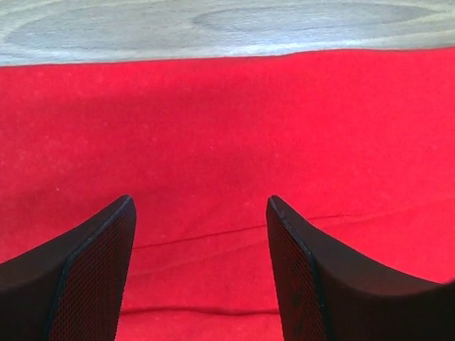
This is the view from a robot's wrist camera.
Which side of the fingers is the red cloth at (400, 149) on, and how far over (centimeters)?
12.6 cm to the right
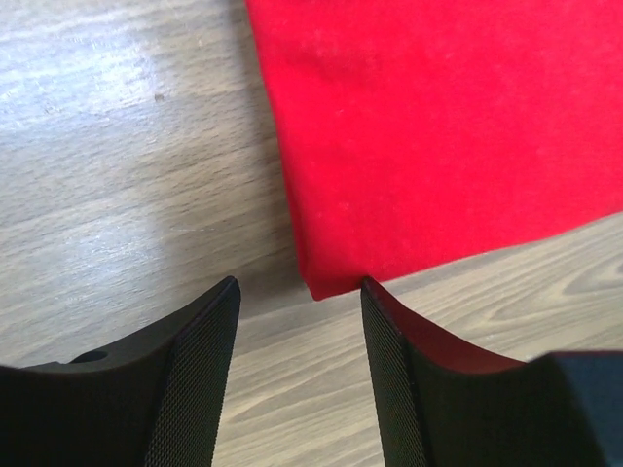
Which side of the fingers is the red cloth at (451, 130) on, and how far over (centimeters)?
5.9 cm to the right
